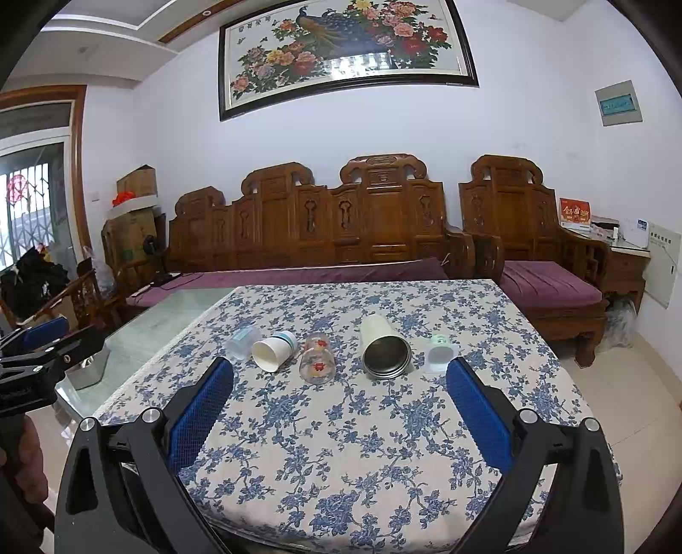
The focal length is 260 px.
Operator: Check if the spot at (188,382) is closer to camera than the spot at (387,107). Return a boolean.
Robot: true
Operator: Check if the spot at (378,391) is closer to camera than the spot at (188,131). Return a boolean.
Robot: true
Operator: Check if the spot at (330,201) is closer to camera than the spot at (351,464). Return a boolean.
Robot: false
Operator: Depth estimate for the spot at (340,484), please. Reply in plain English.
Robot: About 27.0 cm.
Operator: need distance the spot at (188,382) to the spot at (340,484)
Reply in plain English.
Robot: Somewhere around 40.2 cm.
